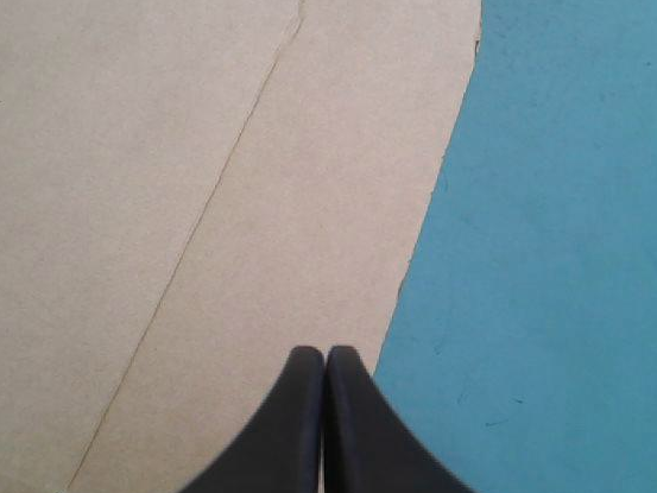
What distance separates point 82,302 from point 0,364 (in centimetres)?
3.7

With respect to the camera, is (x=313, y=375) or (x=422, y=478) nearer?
(x=422, y=478)

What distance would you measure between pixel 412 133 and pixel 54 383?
20.3 centimetres

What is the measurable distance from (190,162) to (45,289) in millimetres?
83

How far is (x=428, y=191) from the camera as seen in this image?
0.296 m

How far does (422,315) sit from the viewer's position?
27.6cm

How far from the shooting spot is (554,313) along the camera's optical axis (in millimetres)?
290

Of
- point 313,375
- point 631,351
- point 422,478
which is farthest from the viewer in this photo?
point 631,351

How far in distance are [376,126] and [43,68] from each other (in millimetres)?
161

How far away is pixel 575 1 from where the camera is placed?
0.354 metres

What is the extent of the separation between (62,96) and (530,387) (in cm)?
25.4

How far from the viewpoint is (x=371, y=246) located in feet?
0.919

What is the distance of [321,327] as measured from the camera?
0.263 metres

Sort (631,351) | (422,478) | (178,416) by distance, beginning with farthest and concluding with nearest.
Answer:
1. (631,351)
2. (178,416)
3. (422,478)

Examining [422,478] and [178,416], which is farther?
[178,416]

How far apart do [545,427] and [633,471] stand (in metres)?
0.045

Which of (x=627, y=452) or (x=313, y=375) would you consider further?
(x=627, y=452)

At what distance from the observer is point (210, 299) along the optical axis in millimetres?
256

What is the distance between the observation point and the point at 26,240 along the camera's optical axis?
9.72 inches

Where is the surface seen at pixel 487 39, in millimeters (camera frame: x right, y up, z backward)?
(90, 117, -333)

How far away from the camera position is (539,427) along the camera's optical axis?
271 millimetres

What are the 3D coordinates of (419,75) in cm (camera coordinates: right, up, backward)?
(4.9, 9.3, -31.7)

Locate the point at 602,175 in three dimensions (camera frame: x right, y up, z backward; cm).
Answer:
(14.7, 3.8, -32.0)
